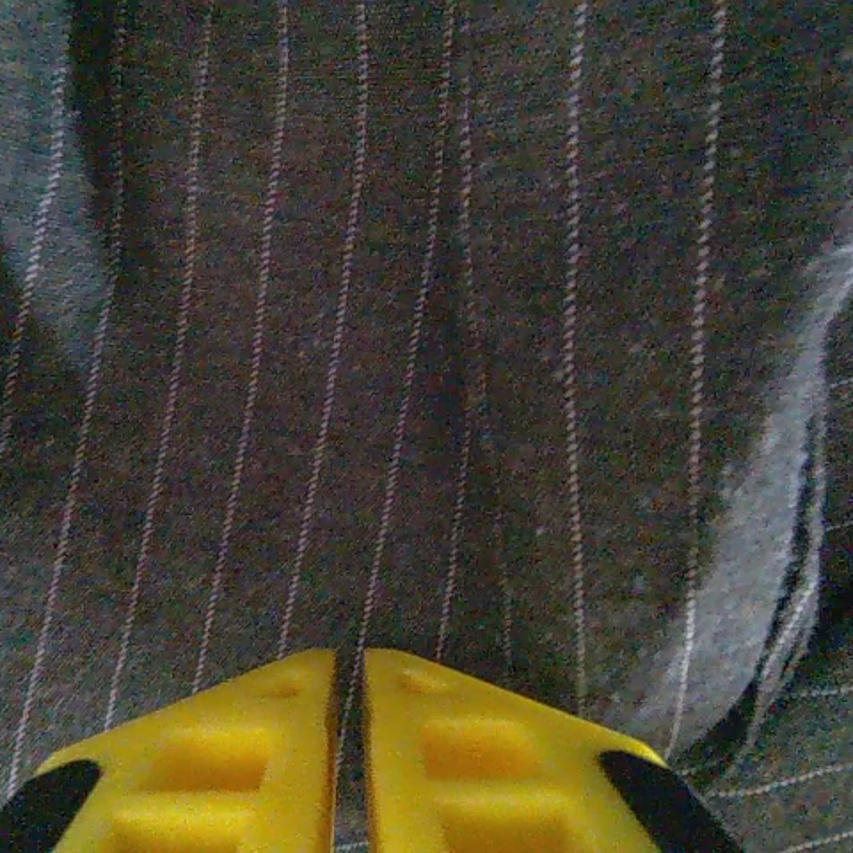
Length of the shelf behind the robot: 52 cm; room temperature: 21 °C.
Needed: the hand-frame displacement taking the fingertips to the striped cloth at pixel column 354, row 320. (in mm)
right 1; up 41; forward 31

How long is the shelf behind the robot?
The shelf behind the robot is 52 cm long.

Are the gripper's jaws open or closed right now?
The gripper is nearly closed, with just a narrow gap between its jaws.

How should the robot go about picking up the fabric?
Pinch a fold and lift gently

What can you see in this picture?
Dark pinstriped fabric and yellow gripper jaws

